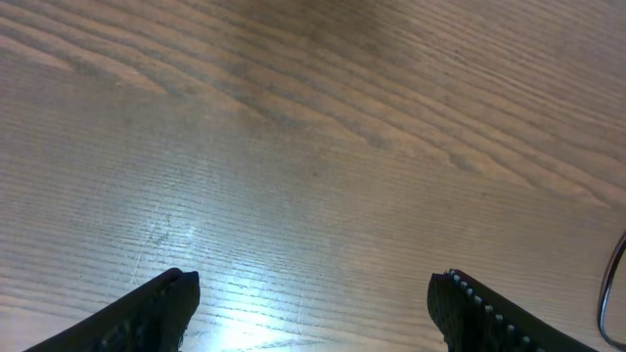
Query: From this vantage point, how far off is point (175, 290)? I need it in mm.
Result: Close to 89mm.
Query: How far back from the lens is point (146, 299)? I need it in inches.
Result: 2.9in from the camera.
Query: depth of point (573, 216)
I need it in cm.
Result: Somewhere near 32.8cm.
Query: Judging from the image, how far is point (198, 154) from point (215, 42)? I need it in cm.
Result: Close to 8.3cm.
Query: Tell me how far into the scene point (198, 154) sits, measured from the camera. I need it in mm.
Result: The depth is 240mm.
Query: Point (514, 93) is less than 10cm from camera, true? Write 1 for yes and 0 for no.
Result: 0
